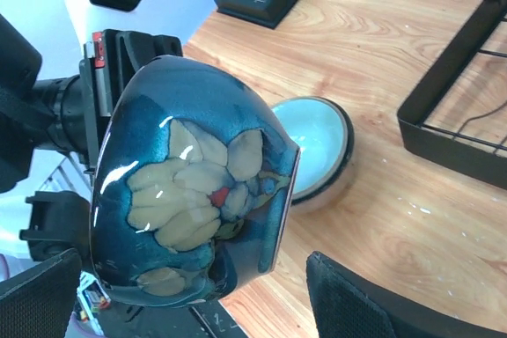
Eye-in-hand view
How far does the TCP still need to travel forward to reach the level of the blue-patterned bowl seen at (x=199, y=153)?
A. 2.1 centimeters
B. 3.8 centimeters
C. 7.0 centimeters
A
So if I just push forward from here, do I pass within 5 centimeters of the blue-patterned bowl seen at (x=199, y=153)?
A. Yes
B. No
A
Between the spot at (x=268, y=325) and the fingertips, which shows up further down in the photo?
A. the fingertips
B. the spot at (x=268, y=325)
B
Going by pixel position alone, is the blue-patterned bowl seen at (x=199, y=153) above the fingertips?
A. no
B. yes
B
